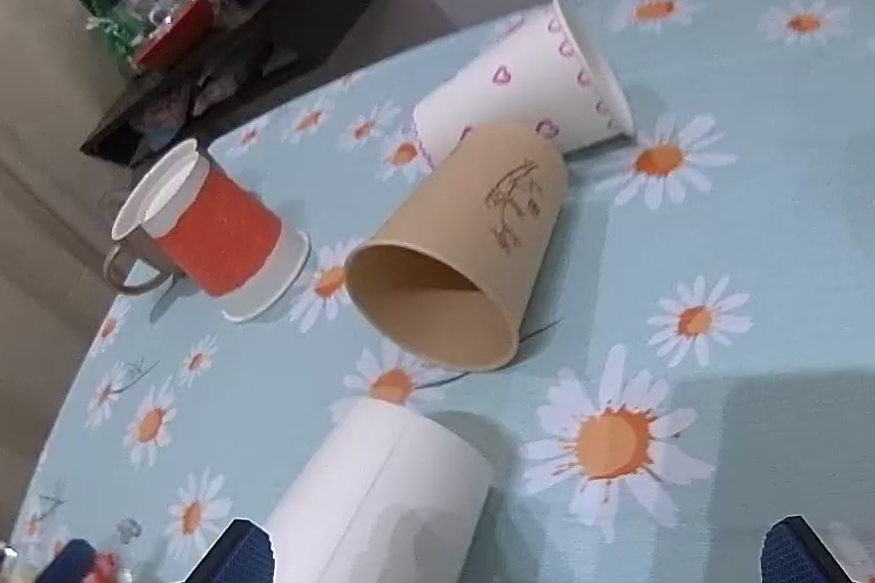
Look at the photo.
the brown cup located at (414, 296) camera distance - 10.1 inches
width of the brown cup located at (414, 296) - 2.3 inches
physical length of the brown cup located at (414, 296) - 4.0 inches
